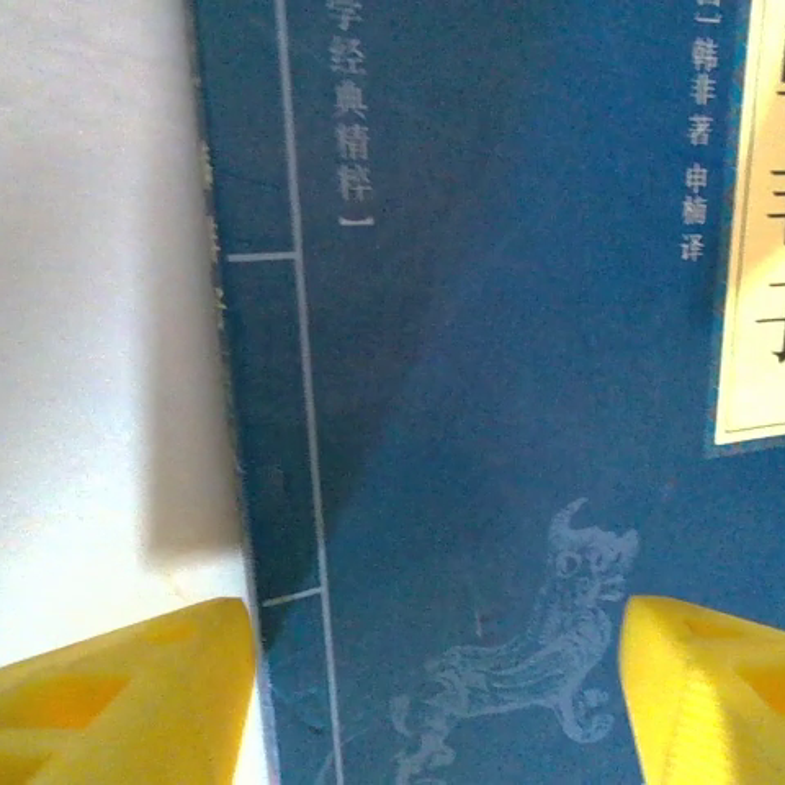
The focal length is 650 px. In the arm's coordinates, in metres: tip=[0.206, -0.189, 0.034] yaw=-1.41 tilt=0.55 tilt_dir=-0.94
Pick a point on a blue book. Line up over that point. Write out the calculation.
Blue book: at (568, 265)
Going straight down, the gripper lands at: (402, 595)
Error right in the picture ≈ 0.029 m
Error up in the picture ≈ 0.051 m
Picture right, in the arm's axes = (cos(yaw), sin(yaw)) = (cos(-1.41), sin(-1.41)) = (0.160, -0.987)
Picture up, in the arm's axes = (-sin(yaw), cos(yaw)) = (0.987, 0.160)
Move = error right · picture right + error up · picture up = 0.029 · (0.160, -0.987) + 0.051 · (0.987, 0.160) = (0.055, -0.020) m
New position = tip + move = (0.206, -0.189) + (0.055, -0.020) = (0.261, -0.209) m
Length of the move = √(0.055² + (-0.020)²) = 0.059 m
Lined up before moving (within 0.02 m)? 0.059 ≥ 0.02, so no
